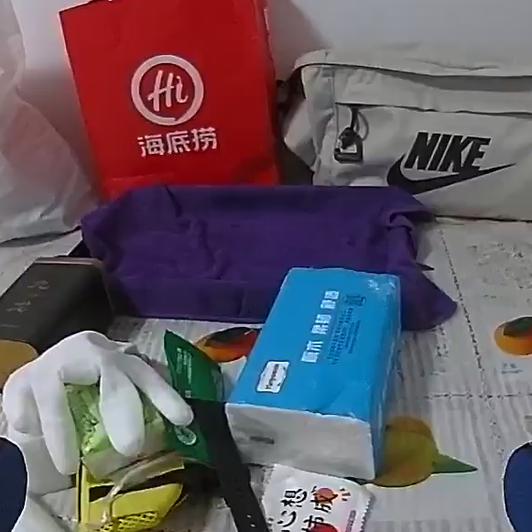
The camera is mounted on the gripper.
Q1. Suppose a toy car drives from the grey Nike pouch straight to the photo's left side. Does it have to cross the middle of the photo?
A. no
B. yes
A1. B

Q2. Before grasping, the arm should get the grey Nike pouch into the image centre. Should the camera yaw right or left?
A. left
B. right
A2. B

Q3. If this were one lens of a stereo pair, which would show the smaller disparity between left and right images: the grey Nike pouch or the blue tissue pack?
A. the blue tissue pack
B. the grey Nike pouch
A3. B

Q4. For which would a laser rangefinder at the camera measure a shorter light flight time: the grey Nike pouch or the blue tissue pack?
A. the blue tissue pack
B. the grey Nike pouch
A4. A

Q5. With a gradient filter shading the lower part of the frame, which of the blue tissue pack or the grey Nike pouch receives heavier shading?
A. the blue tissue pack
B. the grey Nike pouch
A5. A

